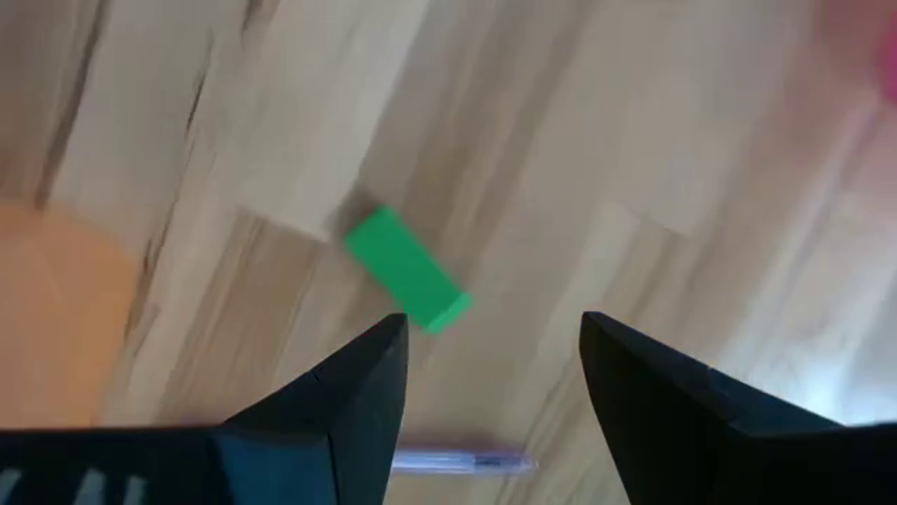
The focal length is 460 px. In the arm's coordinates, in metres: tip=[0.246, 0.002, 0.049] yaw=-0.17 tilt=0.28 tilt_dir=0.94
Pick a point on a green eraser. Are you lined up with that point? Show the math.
Green eraser: at (407, 270)
Where the gripper would land: (465, 285)
Error right in the image ≈ -0.021 m
Error up in the image ≈ 0.006 m
Image right, in the arm's axes = (cos(yaw), sin(yaw)) = (cos(-0.17), sin(-0.17)) = (0.986, -0.169)
Image up, in the arm's axes = (-sin(yaw), cos(yaw)) = (0.169, 0.986)
Move = error right × image right + error up × image up = -0.021 × (0.986, -0.169) + 0.006 × (0.169, 0.986) = (-0.020, 0.009) m
Goal = tip + move = (0.246, 0.002) + (-0.020, 0.009) = (0.226, 0.011) m
Distance to move = √((-0.020)² + 0.009²) = 0.022 m
Lined up (within 0.02 m)? 0.022 ≥ 0.02, so no
